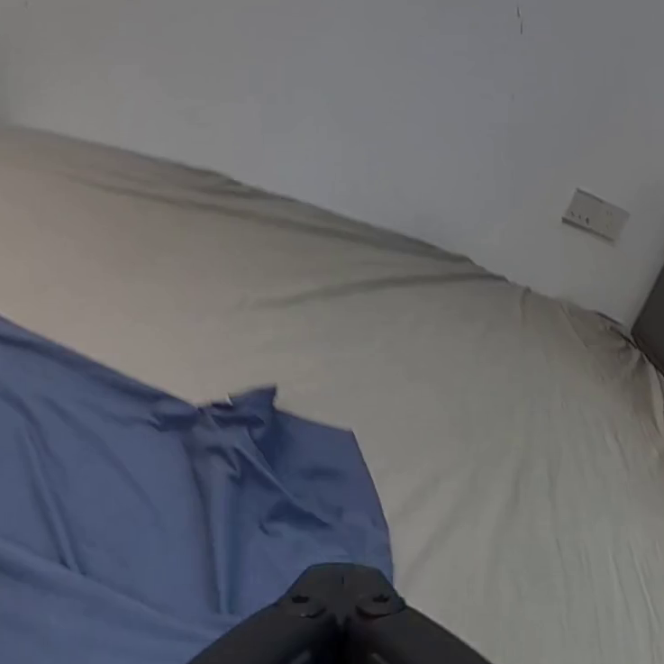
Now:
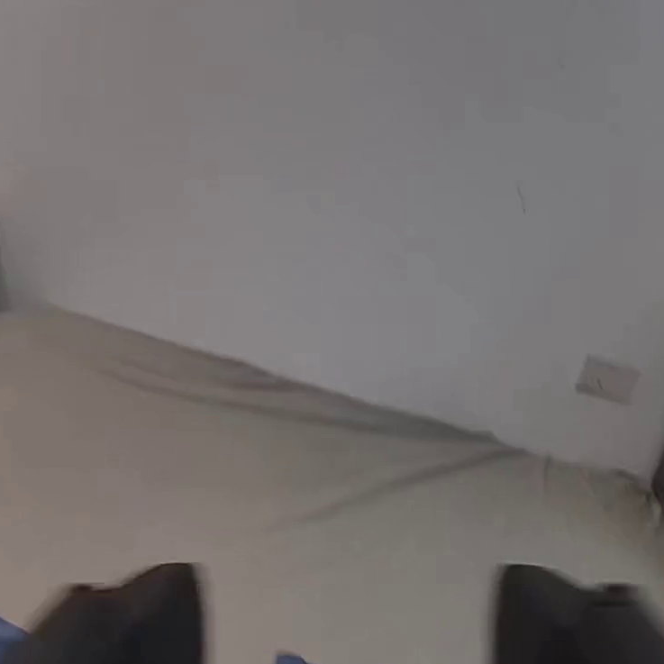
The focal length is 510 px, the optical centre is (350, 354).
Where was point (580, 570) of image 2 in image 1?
[554, 391]
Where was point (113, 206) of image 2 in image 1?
[85, 18]
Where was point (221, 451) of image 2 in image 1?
[182, 244]
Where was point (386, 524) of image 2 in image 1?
[351, 320]
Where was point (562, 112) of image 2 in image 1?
out of view
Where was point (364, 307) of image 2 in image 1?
[344, 116]
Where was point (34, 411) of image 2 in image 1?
out of view
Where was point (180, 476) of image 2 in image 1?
[136, 262]
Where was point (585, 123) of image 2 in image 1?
out of view
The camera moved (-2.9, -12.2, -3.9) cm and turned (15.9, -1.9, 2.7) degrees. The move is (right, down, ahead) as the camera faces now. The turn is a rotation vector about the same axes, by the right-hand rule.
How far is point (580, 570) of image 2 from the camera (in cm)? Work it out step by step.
Same point in image 1: (554, 391)
Lens distortion: too large to triangulate
Estimated depth ≈ 83.4 cm
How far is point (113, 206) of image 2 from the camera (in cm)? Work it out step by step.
Same point in image 1: (85, 18)
Lens distortion: too large to triangulate
Estimated depth ≈ 138.3 cm
